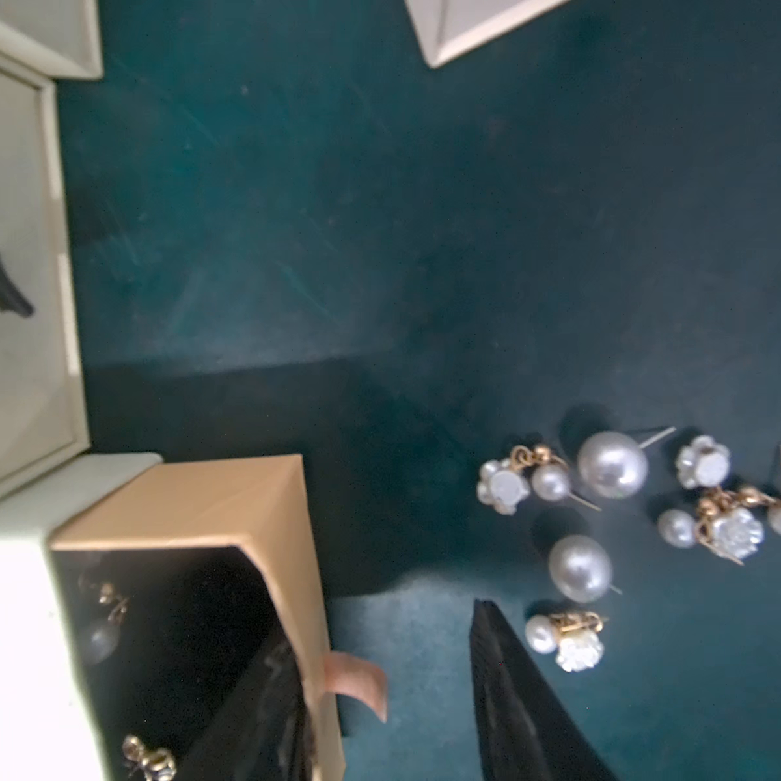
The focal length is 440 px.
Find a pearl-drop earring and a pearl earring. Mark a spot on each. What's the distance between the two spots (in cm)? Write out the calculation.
Pearl-drop earring: at (581, 567), depth ~ 10.0 cm
Pearl earring: at (612, 459), depth ~ 9.5 cm
Offset across the image ~ 2.4 cm
Depth offset = 10.0 - 9.5 = 0.5 cm
Total distance = sqrt(offset across the image**2 + depth offset**2) = sqrt(2.4**2 + 0.5**2) = 2.5 cm
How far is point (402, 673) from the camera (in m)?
0.121
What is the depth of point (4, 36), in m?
0.079
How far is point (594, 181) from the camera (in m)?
0.091
